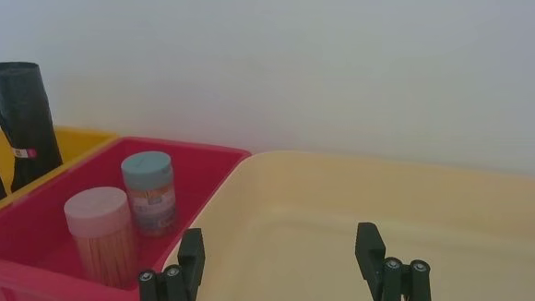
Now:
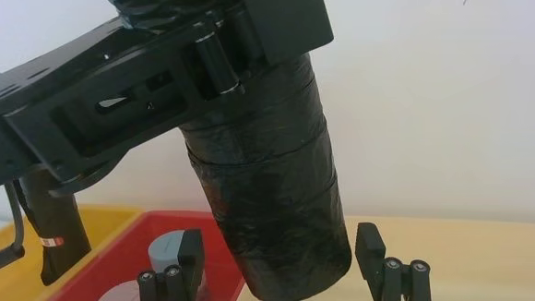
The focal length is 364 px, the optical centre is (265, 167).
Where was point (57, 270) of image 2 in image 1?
[26, 178]
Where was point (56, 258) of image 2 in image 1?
[26, 168]
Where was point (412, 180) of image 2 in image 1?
[381, 125]
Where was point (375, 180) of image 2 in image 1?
[347, 122]
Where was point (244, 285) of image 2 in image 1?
[212, 199]
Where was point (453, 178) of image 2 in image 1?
[419, 126]
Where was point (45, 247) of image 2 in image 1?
[17, 158]
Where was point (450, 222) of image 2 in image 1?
[411, 166]
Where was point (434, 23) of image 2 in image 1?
out of view
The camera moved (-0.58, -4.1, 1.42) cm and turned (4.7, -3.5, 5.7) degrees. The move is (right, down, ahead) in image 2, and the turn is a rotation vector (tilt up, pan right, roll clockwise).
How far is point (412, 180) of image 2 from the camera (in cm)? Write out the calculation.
Same point in image 1: (381, 125)
Lens distortion: small
Without the rotation = (381, 125) rotated by (-4.7, 3.5, -5.7) degrees = (402, 142)
Shift in y = 142 − 180 = -38 px
Pixels from centre = 142 − 167 = -25 px
Depth = (focal length × move down − pixels from centre × move ahead) ÷ shift = (364 × (-4.1) − (-25) × 1.42) ÷ (-38) = (-1492.4 − (-35.5)) ÷ (-38) = -1456.9 ÷ (-38) = 38.3 cm
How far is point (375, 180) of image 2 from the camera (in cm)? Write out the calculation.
Same point in image 1: (347, 122)
Lens distortion: small
Without the rotation = (347, 122) rotated by (-4.7, 3.5, -5.7) degrees = (367, 143)
Shift in y = 143 − 180 = -37 px
Pixels from centre = 143 − 167 = -24 px
Depth = (focal length × move down − pixels from centre × move ahead) ÷ shift = (364 × (-4.1) − (-24) × 1.42) ÷ (-37) = (-1492.4 − (-34.08)) ÷ (-37) = -1458.32 ÷ (-37) = 39.4 cm
